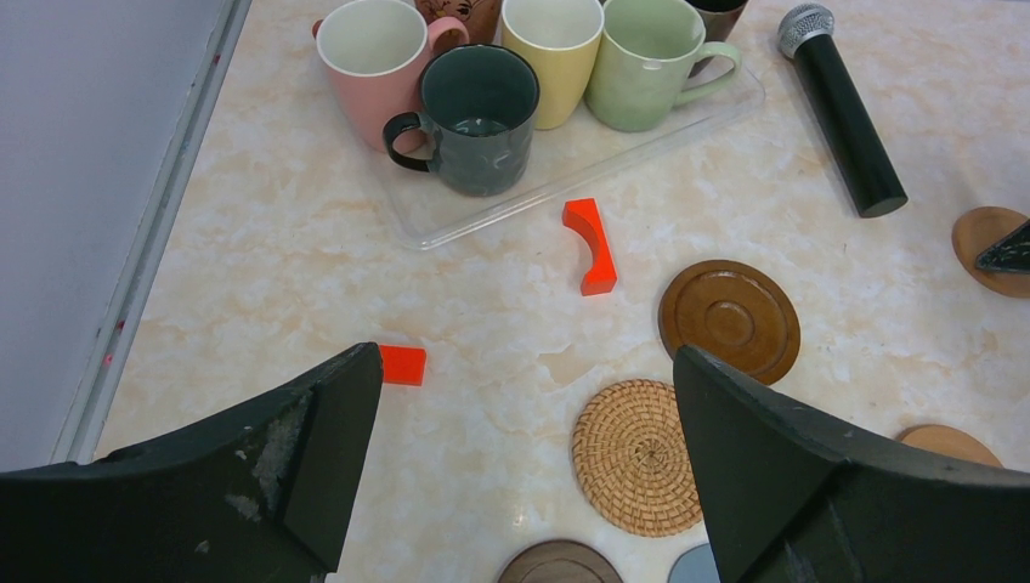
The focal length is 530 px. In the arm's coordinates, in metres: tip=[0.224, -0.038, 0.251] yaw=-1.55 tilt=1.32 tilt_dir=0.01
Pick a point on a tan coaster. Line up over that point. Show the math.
Tan coaster: at (634, 474)
Going straight down, the gripper lands at: (506, 470)
Gap right in the image: about 0.089 m
Gap up in the image: about -0.002 m
Image right, in the arm's axes = (cos(yaw), sin(yaw)) = (cos(-1.55), sin(-1.55)) = (0.021, -1.000)
Image up, in the arm's axes = (-sin(yaw), cos(yaw)) = (1.000, 0.021)
Move = gap right * image right + gap up * image up = 0.089 * (0.021, -1.000) + (-0.002) * (1.000, 0.021) = (0.000, -0.089) m
New position = tip + move = (0.224, -0.038) + (0.000, -0.089) = (0.224, -0.127) m
Length of the move = sqrt(0.000^2 + (-0.089)^2) = 0.089 m
Lined up before moving (within 0.02 m)? 0.089 >= 0.02, so no
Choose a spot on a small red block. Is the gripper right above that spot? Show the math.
Small red block: at (402, 357)
Going straight down, the gripper lands at: (506, 470)
Gap right in the image: about -0.076 m
Gap up in the image: about 0.076 m
Image right, in the arm's axes = (cos(yaw), sin(yaw)) = (cos(-1.55), sin(-1.55)) = (0.021, -1.000)
Image up, in the arm's axes = (-sin(yaw), cos(yaw)) = (1.000, 0.021)
Move = gap right * image right + gap up * image up = -0.076 * (0.021, -1.000) + 0.076 * (1.000, 0.021) = (0.074, 0.078) m
New position = tip + move = (0.224, -0.038) + (0.074, 0.078) = (0.298, 0.040) m
Length of the move = sqrt(0.074^2 + 0.078^2) = 0.108 m
Lined up (within 0.02 m)? 0.108 >= 0.02, so no
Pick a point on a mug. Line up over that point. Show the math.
Mug: at (481, 88)
Going straight down, the gripper lands at: (506, 470)
Gap right in the image: about -0.027 m
Gap up in the image: about 0.296 m
Image right, in the arm's axes = (cos(yaw), sin(yaw)) = (cos(-1.55), sin(-1.55)) = (0.021, -1.000)
Image up, in the arm's axes = (-sin(yaw), cos(yaw)) = (1.000, 0.021)
Move = gap right * image right + gap up * image up = -0.027 * (0.021, -1.000) + 0.296 * (1.000, 0.021) = (0.295, 0.033) m
New position = tip + move = (0.224, -0.038) + (0.295, 0.033) = (0.519, -0.005) m
Length of the move = sqrt(0.295^2 + 0.033^2) = 0.297 m
Lined up before moving (within 0.02 m)? 0.297 >= 0.02, so no
